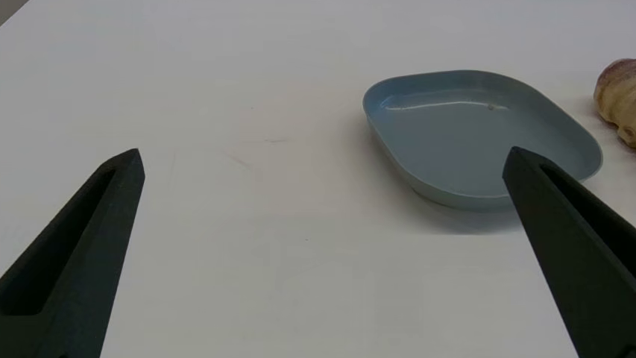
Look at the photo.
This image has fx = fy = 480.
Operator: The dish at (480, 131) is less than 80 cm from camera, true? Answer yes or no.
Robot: yes
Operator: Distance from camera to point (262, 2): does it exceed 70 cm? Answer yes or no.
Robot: no
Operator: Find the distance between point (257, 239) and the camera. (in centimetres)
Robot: approx. 26.4 cm
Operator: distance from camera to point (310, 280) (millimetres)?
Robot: approx. 244 mm
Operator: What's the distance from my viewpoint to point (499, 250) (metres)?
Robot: approx. 0.265 m
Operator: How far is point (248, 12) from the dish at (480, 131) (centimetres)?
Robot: approx. 28.8 cm
